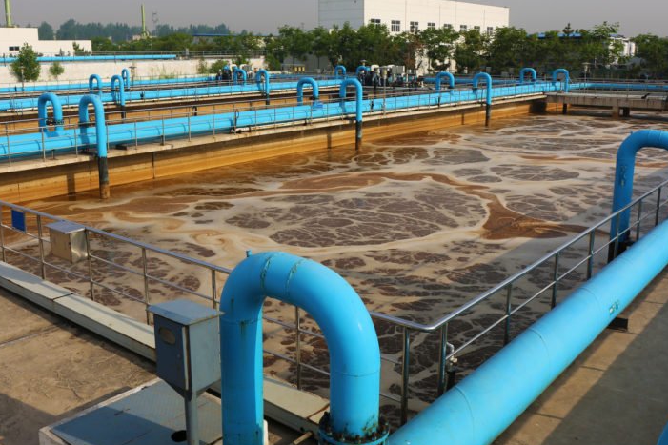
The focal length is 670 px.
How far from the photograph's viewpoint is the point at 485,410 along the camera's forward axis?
565 cm

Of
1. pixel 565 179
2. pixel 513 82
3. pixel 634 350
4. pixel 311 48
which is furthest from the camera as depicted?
pixel 311 48

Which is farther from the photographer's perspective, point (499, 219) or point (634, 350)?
point (499, 219)

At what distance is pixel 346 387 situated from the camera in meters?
4.18

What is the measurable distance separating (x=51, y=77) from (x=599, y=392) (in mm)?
49741

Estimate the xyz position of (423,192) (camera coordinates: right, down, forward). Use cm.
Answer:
(303, -105, 2265)

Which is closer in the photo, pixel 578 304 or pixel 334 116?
pixel 578 304

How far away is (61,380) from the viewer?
20.2ft

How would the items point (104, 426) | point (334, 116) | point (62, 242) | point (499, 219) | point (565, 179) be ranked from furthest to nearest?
point (334, 116) > point (565, 179) > point (499, 219) > point (62, 242) > point (104, 426)

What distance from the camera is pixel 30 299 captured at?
800 cm

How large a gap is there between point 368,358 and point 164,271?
37.7 ft

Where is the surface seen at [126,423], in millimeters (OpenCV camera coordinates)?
(-1593, 1537, 5145)

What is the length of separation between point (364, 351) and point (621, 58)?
65.8m

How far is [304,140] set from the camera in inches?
1192

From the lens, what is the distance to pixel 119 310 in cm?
1209

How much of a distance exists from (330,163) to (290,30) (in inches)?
1835

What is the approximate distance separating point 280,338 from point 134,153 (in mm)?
13639

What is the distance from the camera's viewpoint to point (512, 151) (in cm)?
3118

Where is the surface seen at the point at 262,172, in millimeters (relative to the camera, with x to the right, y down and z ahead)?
(-2804, -1951, 25949)

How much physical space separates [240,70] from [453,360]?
4169 centimetres

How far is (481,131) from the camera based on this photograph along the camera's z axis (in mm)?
37815

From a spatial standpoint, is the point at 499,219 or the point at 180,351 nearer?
the point at 180,351

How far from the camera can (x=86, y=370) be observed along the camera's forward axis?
634 cm
